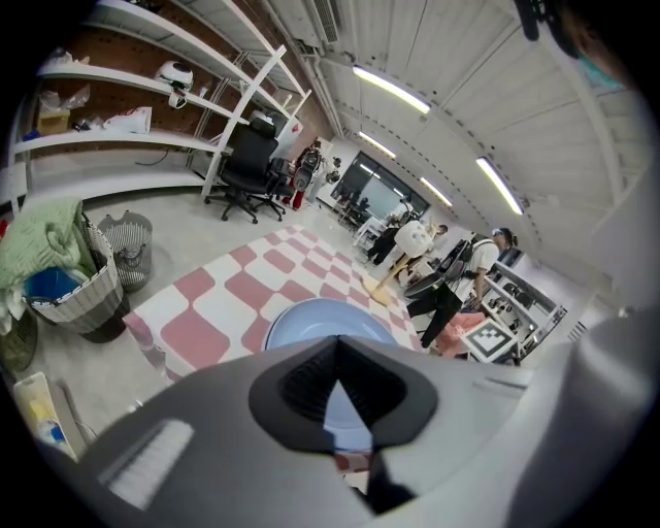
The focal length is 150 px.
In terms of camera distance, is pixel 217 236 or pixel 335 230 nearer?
pixel 217 236

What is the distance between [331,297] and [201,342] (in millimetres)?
308

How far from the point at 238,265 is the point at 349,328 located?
268 mm

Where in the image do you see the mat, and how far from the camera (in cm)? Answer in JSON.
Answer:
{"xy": [228, 299], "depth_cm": 22.8}

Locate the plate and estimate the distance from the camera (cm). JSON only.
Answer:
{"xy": [320, 321], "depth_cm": 29.2}

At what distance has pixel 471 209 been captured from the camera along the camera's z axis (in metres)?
3.561

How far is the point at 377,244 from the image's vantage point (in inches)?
123.78

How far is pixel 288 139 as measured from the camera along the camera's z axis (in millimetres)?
2227

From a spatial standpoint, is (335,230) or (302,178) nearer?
(302,178)

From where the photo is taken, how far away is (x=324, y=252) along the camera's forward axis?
613 mm

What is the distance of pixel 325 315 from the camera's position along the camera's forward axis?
0.300 metres

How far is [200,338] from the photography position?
0.155 metres

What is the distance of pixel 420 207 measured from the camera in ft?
15.778

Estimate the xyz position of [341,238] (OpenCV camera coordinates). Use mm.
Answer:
(196, -539, 3431)

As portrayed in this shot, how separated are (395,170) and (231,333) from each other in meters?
6.075

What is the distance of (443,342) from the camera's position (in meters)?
1.448

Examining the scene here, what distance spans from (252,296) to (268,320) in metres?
0.055

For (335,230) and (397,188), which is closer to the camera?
(335,230)

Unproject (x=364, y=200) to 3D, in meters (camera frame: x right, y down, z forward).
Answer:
(0.993, -1.971, 4.655)
